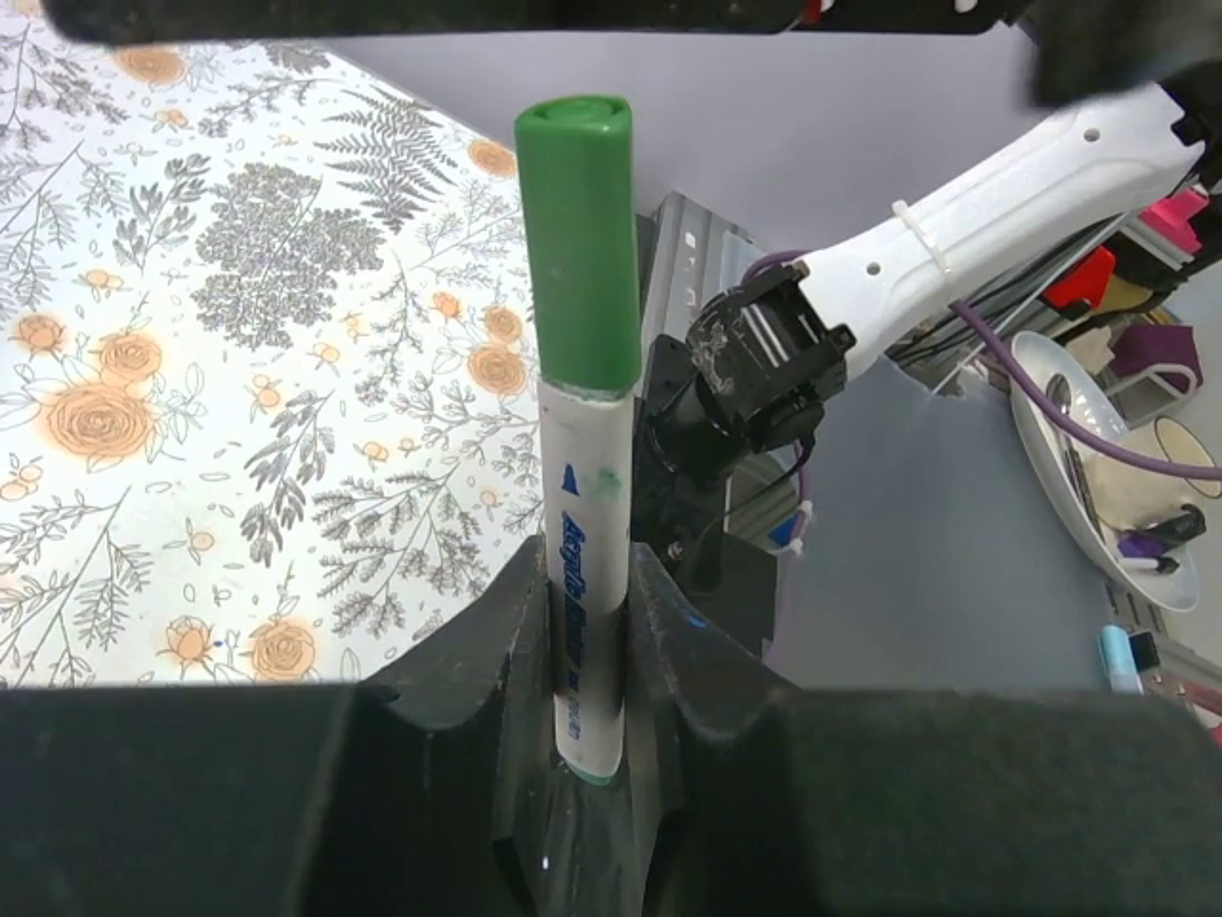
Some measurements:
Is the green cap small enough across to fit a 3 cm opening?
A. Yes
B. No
A.
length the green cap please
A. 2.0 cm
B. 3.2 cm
B.
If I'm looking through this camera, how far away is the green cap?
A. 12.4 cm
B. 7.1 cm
B.
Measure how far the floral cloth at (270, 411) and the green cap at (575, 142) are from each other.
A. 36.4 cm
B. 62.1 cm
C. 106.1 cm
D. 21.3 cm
A.
